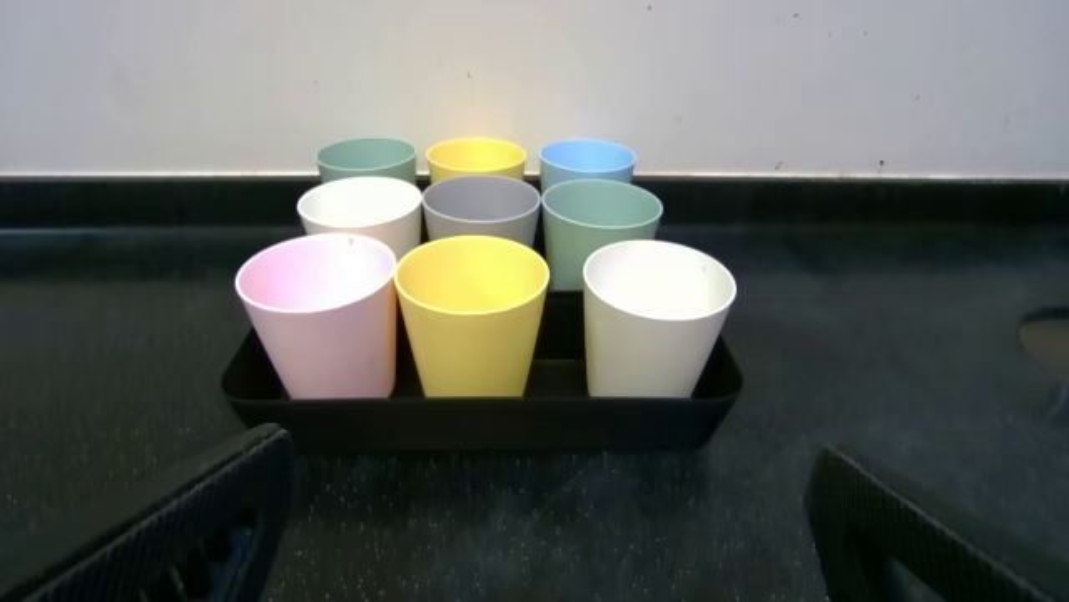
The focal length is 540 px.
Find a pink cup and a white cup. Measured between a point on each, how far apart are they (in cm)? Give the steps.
Pink cup: pixel (313, 285), depth ≈ 29.3 cm
White cup: pixel (658, 286), depth ≈ 30.3 cm
Offset across the image ≈ 19.0 cm
Depth offset = 30.3 - 29.3 = 1.0 cm
Total distance = √(offset across the image² + depth offset²) = √(19.0² + 1.0²) = 19.0 cm
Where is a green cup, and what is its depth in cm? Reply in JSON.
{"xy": [598, 211], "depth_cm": 36.8}
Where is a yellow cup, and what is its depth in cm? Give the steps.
Location: (470, 278)
Opposite edges: (471, 236), (471, 395)
Span in the image = 395 - 236 = 159 px
True span ≈ 8.5 cm
Depth = focal length · true span / span in the image = 540 · 8.5 / 159 = 28.9 cm
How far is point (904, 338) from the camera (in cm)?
38.4
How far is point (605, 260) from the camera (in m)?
0.295
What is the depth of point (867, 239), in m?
0.525
